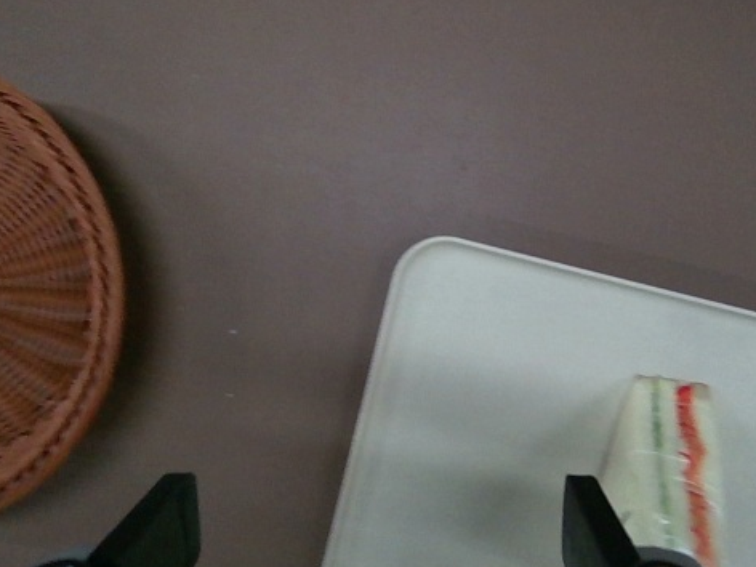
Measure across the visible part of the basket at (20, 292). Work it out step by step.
Physical size ≈ 23.7 cm
Opposite edges: (19, 93), (19, 498)
Size in the image = 498 - 93 = 405 px
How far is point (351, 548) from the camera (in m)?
0.414
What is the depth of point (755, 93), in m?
0.397
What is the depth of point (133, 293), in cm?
41.5
